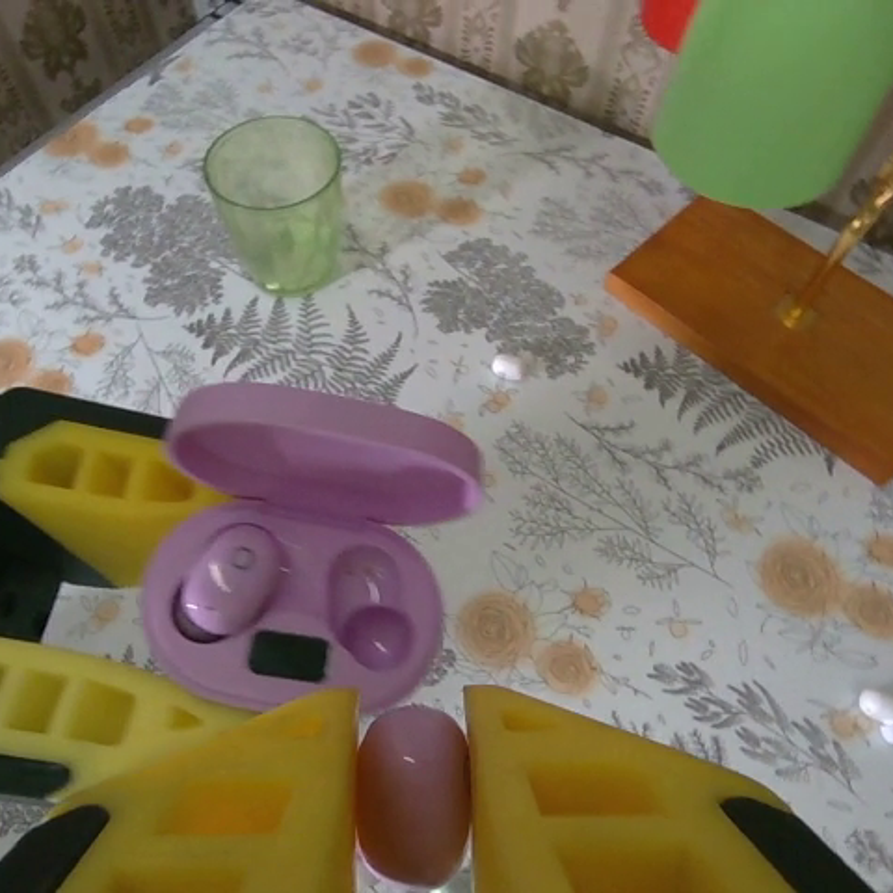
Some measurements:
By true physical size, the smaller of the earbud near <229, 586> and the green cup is the earbud.
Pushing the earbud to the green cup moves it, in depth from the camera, farther
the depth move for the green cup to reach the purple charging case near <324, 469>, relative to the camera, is closer
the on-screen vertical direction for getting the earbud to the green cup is up
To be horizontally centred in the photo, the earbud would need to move right.
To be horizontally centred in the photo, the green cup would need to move right.
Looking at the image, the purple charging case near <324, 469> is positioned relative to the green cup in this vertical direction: down.
